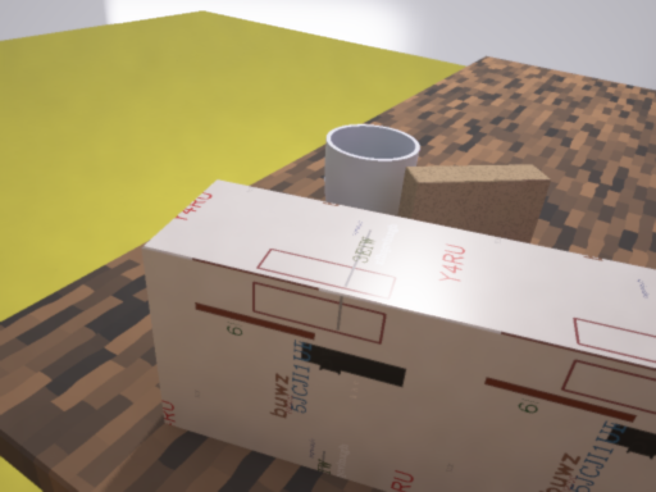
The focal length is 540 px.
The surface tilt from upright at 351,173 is 1°.
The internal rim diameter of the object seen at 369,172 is 7.6 cm.
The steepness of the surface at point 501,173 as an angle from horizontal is 1°.
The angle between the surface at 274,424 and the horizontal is 90°.
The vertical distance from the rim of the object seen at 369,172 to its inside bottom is 7.1 cm.
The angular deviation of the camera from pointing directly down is 57°.
